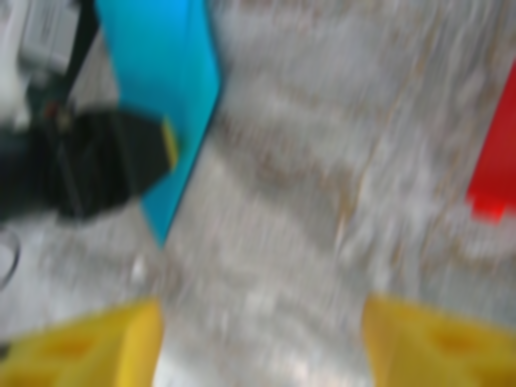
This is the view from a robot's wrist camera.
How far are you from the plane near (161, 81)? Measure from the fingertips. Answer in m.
0.210

